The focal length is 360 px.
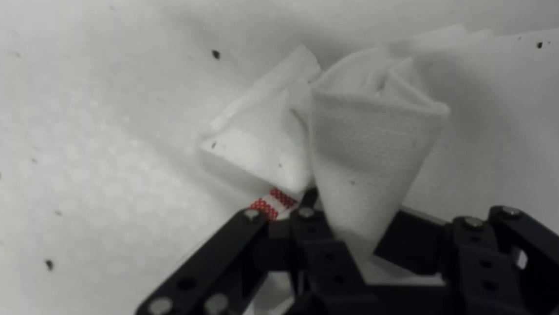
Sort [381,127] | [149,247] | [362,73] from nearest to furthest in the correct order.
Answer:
1. [381,127]
2. [362,73]
3. [149,247]

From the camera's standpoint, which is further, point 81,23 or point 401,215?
point 81,23

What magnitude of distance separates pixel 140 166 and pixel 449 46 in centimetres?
16.1

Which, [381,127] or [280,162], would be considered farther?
[280,162]

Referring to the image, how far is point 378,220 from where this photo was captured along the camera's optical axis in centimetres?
13.2

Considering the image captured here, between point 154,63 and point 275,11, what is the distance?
0.209 feet

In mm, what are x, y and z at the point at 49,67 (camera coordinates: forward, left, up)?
(170, 111, 44)

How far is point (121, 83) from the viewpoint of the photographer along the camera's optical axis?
0.172 meters

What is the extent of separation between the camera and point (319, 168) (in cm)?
14.1

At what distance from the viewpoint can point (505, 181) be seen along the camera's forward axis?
0.589ft

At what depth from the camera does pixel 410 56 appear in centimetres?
17.2

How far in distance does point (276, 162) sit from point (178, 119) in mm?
55

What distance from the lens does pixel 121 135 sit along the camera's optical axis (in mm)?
173

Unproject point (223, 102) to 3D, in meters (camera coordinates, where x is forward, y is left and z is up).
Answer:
(0.175, 0.027, 0.027)

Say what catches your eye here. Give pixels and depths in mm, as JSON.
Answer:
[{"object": "towel", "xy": [371, 144], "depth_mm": 131}]

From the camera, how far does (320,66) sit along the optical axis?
17.5 cm

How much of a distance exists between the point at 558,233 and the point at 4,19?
290 millimetres

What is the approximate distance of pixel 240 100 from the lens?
0.173m
